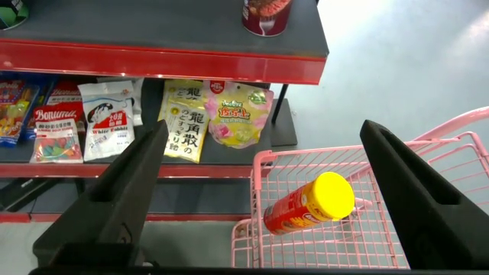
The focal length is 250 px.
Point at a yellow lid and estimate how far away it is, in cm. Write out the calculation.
Pixel: (333, 194)
Edges: (321, 175), (347, 214)
Size in the image = sqrt((347 - 321)**2 + (214 - 175)**2) = 47 px
Actual size ~ 6.5 cm
Distance = focal length * actual size / size in the image = 250 * 6.5 / 47 = 34.6 cm
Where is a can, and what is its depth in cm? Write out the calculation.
Pixel: (319, 203)
Edges: (298, 189), (318, 223)
Size in the image = sqrt((318 - 298)**2 + (223 - 189)**2) = 39 px
Actual size ~ 6.0 cm
Distance = focal length * actual size / size in the image = 250 * 6.0 / 39 = 38.5 cm
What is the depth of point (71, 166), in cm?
67.5
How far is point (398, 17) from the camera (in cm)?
206.1
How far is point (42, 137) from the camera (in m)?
0.667
